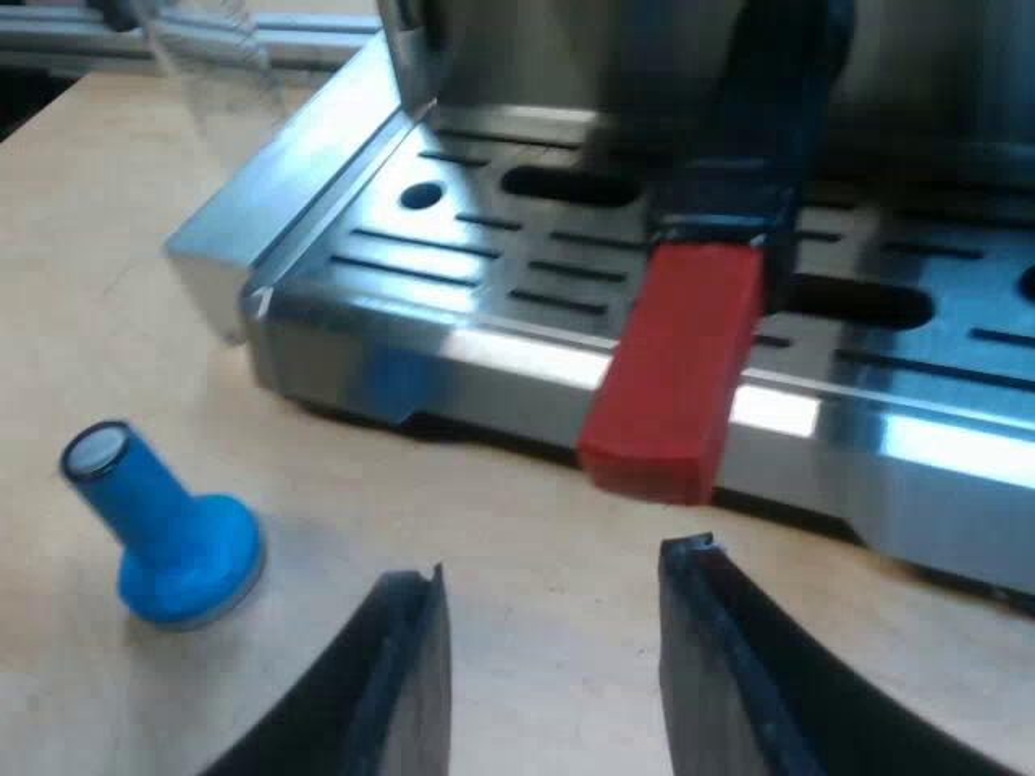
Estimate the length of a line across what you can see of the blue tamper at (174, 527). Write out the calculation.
True span ~ 7.3 cm
Endpoints: (125, 423), (216, 615)
Span in pixels = sqrt((216 - 125)**2 + (615 - 423)**2) = 212 px
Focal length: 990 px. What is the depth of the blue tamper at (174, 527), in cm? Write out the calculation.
Depth = focal length * true span / span in pixels = 990 * 7.3 / 212 = 34.1 cm
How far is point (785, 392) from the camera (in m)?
0.277
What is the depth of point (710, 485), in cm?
15.9
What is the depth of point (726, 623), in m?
0.103
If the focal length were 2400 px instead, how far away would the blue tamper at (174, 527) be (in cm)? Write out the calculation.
Depth = focal length * true span / span in pixels = 2400 * 7.3 / 212 = 82.6 cm
